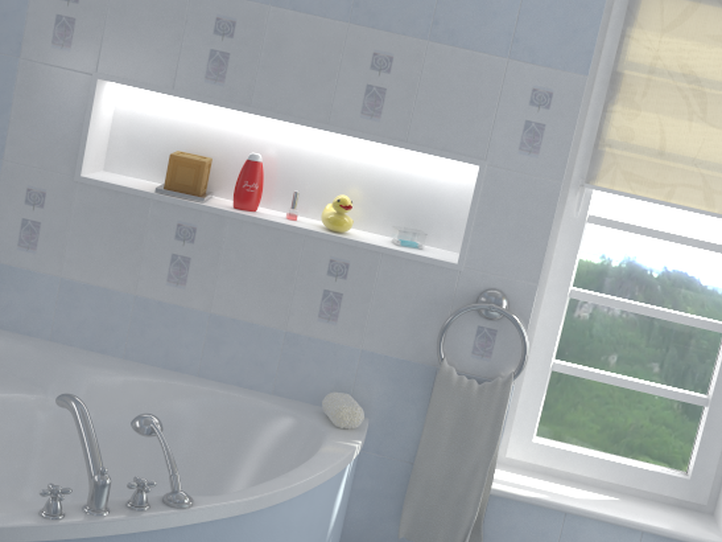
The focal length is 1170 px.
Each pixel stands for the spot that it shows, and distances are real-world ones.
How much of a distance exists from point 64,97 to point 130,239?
50cm

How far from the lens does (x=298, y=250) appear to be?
3756 mm

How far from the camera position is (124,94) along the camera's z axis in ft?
13.0

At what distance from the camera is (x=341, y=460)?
3399mm

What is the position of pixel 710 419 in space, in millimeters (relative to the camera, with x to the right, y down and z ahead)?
(1161, 493, 3841)

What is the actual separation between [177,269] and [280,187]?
0.43m

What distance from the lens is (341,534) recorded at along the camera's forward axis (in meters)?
3.89

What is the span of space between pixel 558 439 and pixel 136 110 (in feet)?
5.90

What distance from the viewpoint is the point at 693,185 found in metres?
3.71

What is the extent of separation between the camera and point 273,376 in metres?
3.84

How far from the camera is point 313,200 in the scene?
12.9 feet

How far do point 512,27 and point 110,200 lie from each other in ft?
4.59

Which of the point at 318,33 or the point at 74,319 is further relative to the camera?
the point at 74,319

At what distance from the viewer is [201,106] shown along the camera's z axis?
392cm

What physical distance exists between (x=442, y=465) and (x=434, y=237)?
0.74 metres

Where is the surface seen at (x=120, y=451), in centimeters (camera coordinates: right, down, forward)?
(-74, 56, 370)

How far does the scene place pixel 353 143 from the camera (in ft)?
12.7

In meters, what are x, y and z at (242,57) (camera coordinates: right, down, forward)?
(-0.37, -0.67, 3.68)

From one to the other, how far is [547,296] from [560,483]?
0.63 meters

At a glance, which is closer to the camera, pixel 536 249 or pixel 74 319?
pixel 536 249

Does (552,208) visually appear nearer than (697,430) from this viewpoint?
Yes
